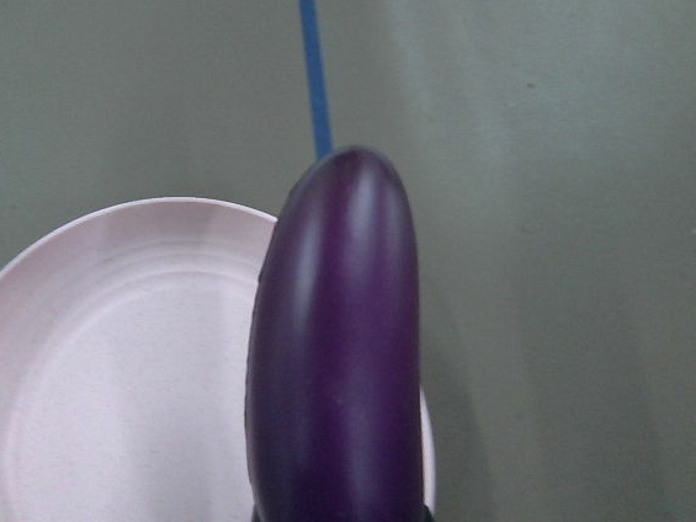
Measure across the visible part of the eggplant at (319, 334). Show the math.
Real size: about 4.2 cm
Edges: (250, 334), (419, 334)
Size in the image = 419 - 250 = 169 px
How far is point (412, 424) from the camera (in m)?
0.131
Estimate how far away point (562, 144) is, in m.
0.306
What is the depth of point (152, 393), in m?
0.276
